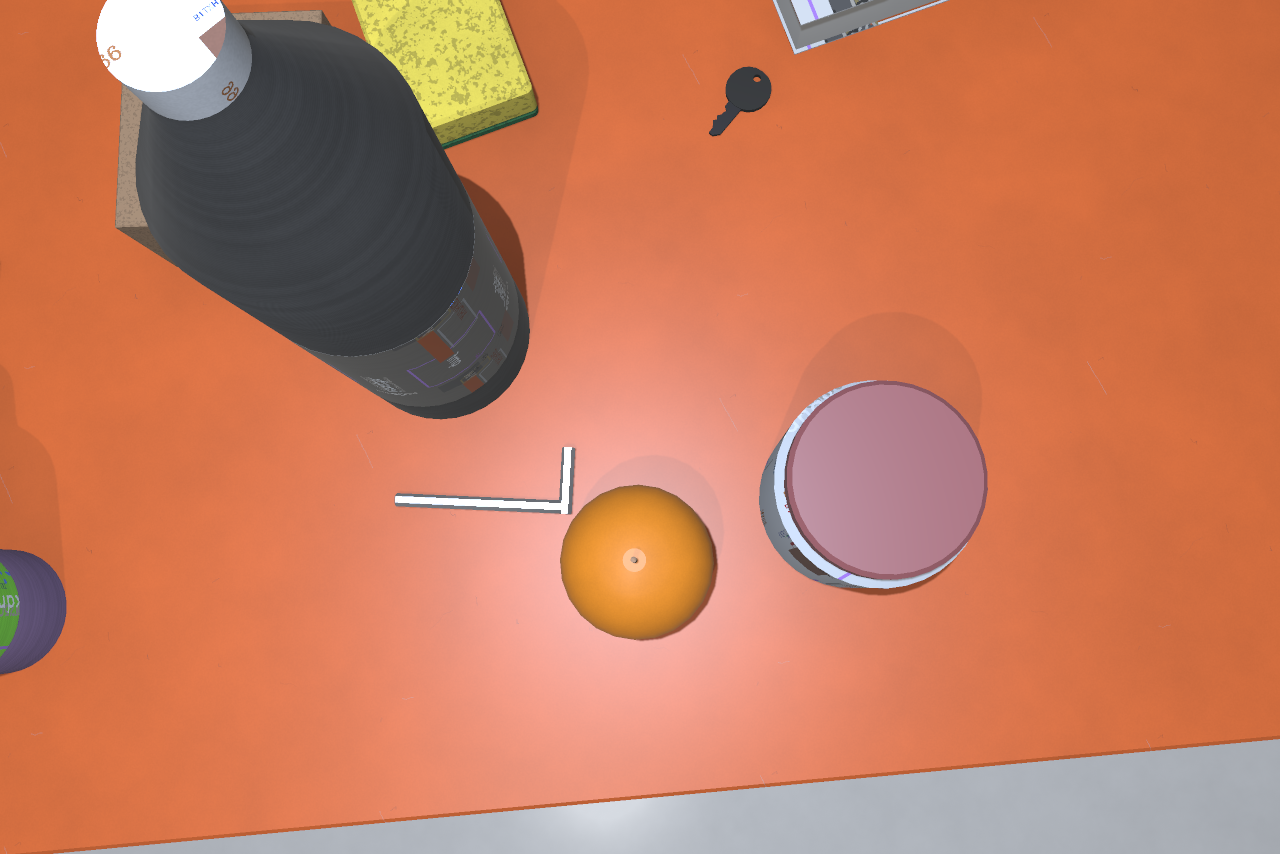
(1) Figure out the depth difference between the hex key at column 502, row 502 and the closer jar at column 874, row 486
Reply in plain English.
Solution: It's 4.3 inches farther away.
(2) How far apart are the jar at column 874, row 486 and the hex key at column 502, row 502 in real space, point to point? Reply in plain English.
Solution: Around 7.6 inches, point to point.
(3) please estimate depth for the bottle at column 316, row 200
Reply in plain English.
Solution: About 12.0 inches from the camera.
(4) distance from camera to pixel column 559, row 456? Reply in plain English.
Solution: It's 21.8 inches away.
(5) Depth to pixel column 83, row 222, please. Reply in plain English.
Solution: About 22.8 inches from the camera.
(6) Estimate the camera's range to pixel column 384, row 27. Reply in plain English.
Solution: Pixel column 384, row 27 sits about 21.9 inches away.
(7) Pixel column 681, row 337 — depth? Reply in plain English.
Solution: 22.1 inches.
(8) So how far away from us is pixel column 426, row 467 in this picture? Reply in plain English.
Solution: The depth is 21.9 inches.
